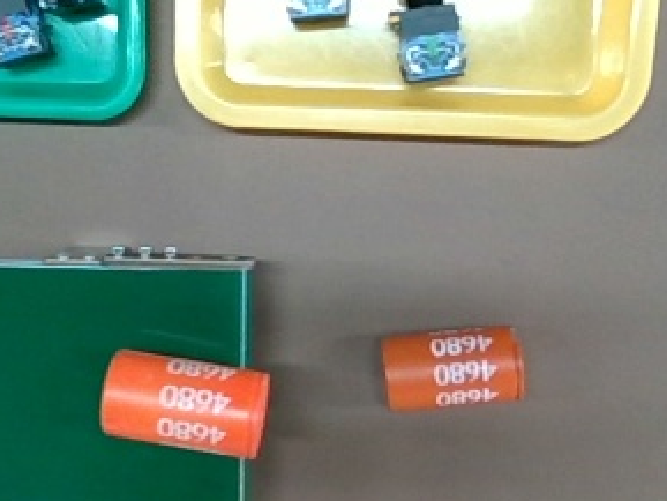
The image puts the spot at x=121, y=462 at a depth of 50.0cm.
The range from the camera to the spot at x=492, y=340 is 52.2cm.
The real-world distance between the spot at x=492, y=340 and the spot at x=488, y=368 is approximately 1.7cm.
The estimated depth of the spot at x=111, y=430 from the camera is 47.9cm.
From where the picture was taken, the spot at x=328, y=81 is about 53.8cm away.
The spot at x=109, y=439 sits 49.8cm from the camera.
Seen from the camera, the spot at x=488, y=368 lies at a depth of 51.6cm.
